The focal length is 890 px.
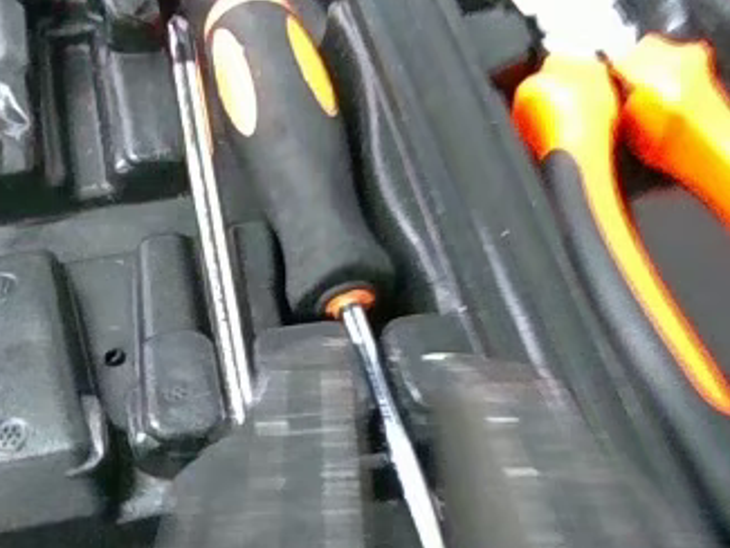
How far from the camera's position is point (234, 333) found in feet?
0.490

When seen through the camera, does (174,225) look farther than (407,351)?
Yes

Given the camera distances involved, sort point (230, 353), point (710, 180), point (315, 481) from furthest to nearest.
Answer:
point (710, 180), point (230, 353), point (315, 481)

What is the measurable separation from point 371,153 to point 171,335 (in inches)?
2.19

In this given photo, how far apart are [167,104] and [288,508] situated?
5.17 inches

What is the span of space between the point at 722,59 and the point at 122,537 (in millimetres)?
157

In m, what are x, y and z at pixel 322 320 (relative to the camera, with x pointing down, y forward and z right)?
(0.008, 0.159, -0.008)

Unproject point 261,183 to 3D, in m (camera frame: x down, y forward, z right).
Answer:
(-0.017, 0.171, -0.020)

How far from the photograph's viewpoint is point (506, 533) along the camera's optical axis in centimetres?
7.7

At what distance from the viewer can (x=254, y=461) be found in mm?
86

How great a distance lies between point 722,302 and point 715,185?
0.026m

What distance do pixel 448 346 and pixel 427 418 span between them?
1.4 cm

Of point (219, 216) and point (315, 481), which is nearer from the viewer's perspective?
point (315, 481)

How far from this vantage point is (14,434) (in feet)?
0.435

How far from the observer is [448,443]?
0.314 ft

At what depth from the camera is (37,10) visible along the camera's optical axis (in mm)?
204

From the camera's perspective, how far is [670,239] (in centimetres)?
16.9

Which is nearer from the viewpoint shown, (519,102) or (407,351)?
(407,351)

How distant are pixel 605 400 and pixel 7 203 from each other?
121mm

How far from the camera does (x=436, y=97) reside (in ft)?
0.589

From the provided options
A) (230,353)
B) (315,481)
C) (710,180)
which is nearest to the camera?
(315,481)

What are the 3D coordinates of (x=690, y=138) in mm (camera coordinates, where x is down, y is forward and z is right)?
(-26, 177, 63)

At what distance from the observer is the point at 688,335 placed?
147 millimetres
